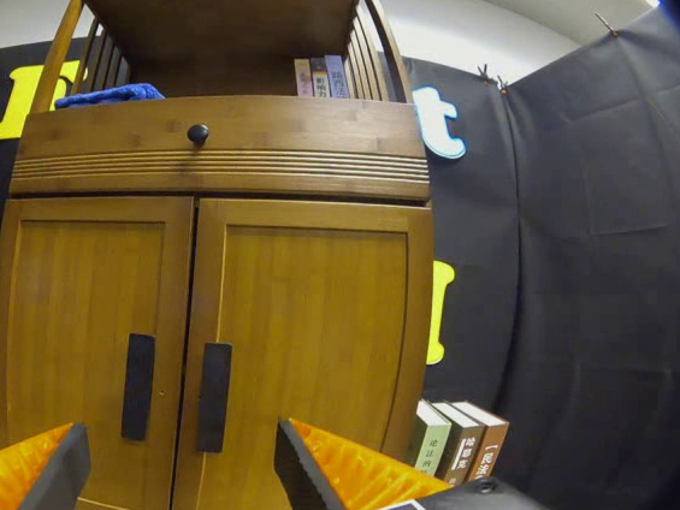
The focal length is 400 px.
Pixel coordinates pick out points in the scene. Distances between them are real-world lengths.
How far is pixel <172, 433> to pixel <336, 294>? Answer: approximately 0.263 metres
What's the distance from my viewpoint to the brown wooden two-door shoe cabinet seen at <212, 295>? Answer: approximately 0.397 metres
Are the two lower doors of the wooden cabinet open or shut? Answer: shut
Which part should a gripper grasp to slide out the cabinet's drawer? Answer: its round black knob
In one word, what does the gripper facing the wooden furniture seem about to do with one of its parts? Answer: opening
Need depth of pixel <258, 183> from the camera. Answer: approximately 0.430 metres
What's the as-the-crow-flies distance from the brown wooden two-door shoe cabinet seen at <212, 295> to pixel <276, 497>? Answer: approximately 0.295 metres
